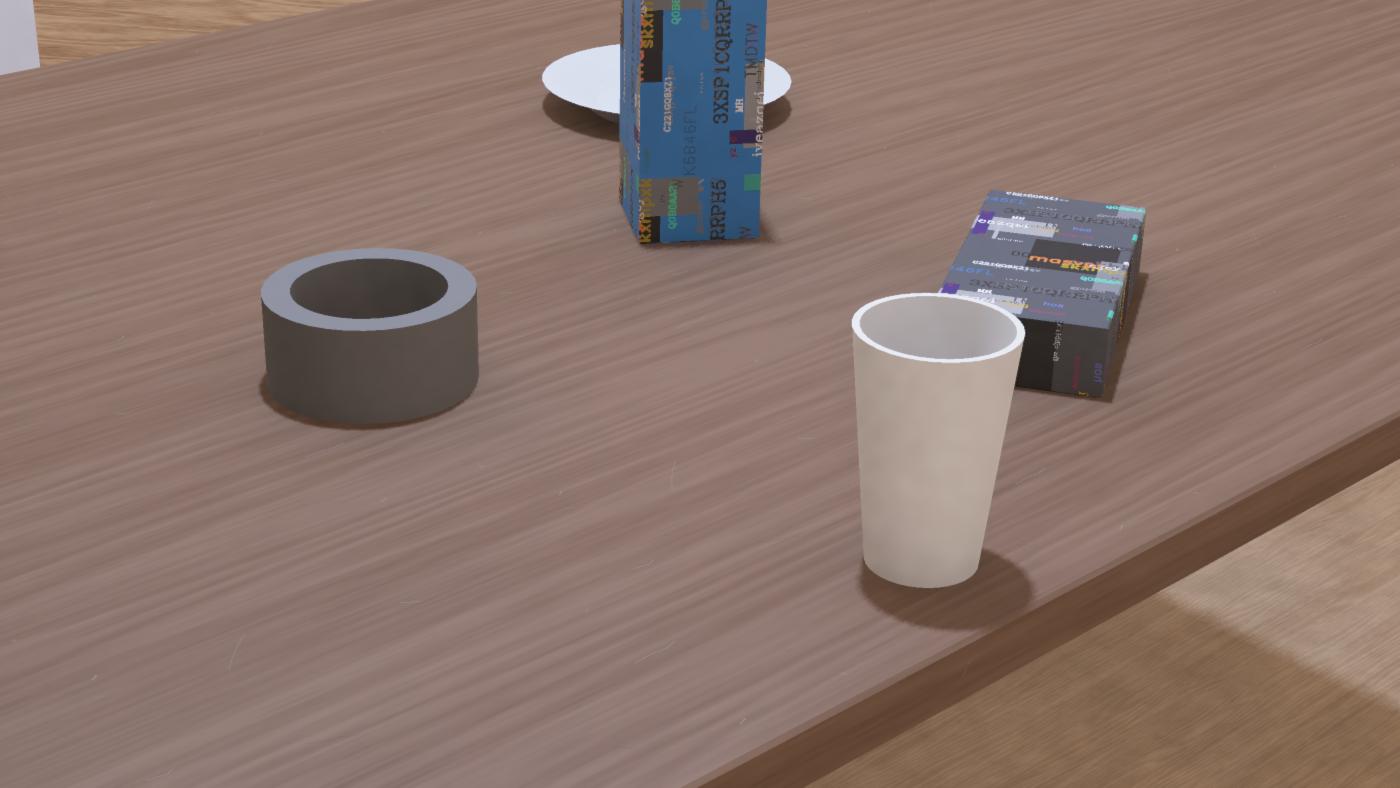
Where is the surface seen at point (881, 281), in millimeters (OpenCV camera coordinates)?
(100, -62, 1208)

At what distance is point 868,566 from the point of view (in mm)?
923

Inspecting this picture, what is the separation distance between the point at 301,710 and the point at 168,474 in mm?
207

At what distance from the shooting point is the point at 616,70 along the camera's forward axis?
1.518m

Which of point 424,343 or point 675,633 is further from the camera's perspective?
point 424,343

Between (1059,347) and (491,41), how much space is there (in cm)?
67.2

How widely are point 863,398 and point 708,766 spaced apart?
0.174 meters

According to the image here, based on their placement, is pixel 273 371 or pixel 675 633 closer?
pixel 675 633

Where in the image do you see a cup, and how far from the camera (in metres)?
(930, 430), 0.869 metres

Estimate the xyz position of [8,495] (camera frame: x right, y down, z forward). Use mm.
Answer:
(-304, 45, 964)

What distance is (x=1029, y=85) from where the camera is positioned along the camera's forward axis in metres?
1.539

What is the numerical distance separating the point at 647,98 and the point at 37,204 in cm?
37.1

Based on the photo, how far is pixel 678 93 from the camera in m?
1.216

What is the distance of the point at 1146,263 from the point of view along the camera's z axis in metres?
1.241

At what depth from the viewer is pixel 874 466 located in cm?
89.3

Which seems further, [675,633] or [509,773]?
[675,633]

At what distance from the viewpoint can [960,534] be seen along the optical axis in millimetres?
899

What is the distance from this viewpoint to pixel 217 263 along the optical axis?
47.69 inches
